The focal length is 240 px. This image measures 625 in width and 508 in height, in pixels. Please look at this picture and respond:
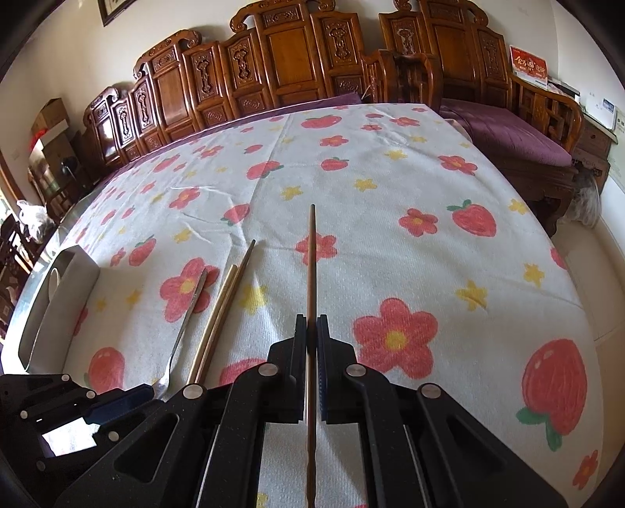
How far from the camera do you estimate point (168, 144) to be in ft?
3.657

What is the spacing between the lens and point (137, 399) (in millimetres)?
113

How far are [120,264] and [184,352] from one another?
197 mm

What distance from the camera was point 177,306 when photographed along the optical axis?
7.49 inches

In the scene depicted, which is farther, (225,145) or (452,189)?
(225,145)

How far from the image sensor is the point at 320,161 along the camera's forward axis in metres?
0.299

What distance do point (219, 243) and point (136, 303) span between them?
114 millimetres

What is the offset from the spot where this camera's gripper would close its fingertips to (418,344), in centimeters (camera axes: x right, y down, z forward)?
(6.6, 1.4, 0.5)

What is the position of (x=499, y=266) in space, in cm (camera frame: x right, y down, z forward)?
(15.3, 0.2, 15.3)

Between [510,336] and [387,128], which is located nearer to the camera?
[510,336]

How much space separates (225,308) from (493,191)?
300 millimetres

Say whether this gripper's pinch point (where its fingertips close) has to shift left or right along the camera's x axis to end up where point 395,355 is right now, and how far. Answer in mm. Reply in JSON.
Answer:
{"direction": "right", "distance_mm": 50}

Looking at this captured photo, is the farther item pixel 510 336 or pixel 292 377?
pixel 510 336

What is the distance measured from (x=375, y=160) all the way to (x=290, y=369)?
27.4 cm

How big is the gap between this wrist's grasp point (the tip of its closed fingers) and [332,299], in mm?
43

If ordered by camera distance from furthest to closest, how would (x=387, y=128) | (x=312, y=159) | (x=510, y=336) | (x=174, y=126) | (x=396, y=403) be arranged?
1. (x=174, y=126)
2. (x=387, y=128)
3. (x=312, y=159)
4. (x=510, y=336)
5. (x=396, y=403)

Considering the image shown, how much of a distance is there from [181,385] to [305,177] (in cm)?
25.2

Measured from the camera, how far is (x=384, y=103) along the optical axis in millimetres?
451

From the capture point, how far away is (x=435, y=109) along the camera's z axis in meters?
0.504

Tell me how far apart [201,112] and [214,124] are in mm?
110

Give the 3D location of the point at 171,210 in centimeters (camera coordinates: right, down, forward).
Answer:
(-20.4, -7.7, 30.3)

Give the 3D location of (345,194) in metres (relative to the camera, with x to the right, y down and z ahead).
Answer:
(0.036, -0.073, 0.242)

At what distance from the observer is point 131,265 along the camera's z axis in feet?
0.803

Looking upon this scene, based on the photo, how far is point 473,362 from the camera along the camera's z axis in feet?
0.382

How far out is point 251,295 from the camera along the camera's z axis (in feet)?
0.599

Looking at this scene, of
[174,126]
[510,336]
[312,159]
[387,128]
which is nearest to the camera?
[510,336]

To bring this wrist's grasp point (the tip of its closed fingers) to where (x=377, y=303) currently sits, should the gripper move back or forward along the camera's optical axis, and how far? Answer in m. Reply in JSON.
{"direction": "forward", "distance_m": 0.029}
